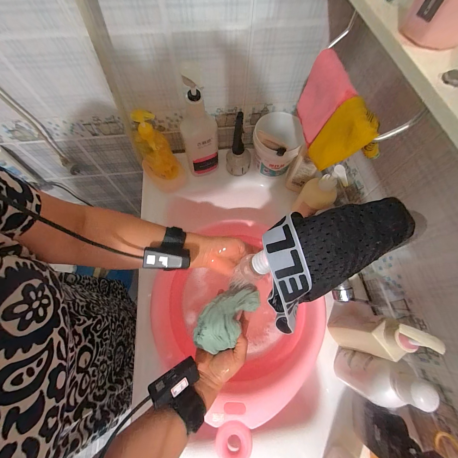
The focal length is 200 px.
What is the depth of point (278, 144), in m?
0.47
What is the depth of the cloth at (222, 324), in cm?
36.7
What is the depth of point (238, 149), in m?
0.50
